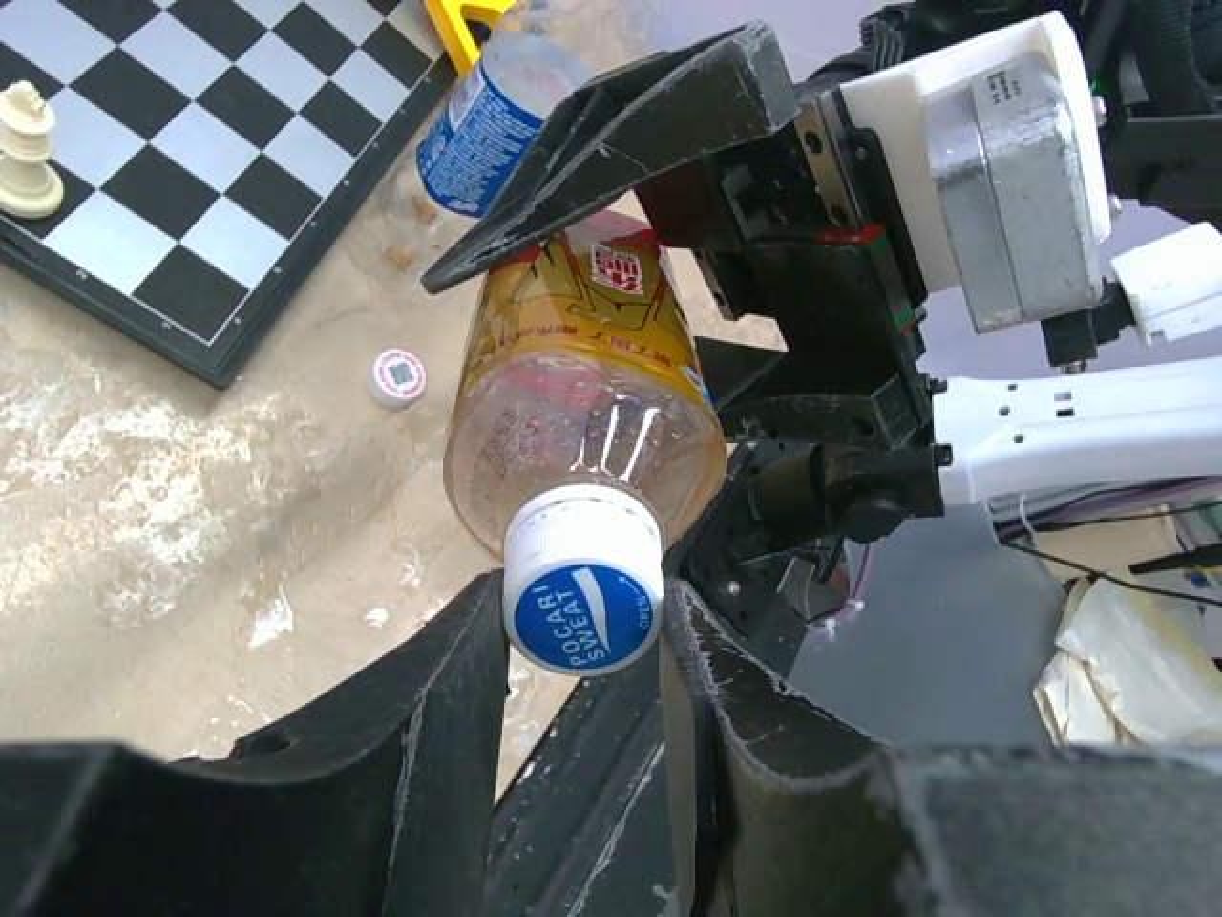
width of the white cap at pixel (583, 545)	2.8 centimeters
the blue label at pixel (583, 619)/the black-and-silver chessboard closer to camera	the blue label
